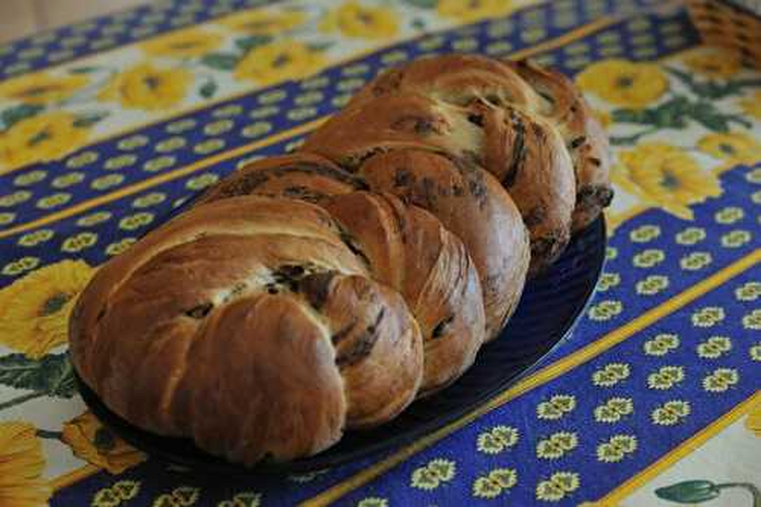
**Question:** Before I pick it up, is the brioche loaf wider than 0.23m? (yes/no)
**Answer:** No.

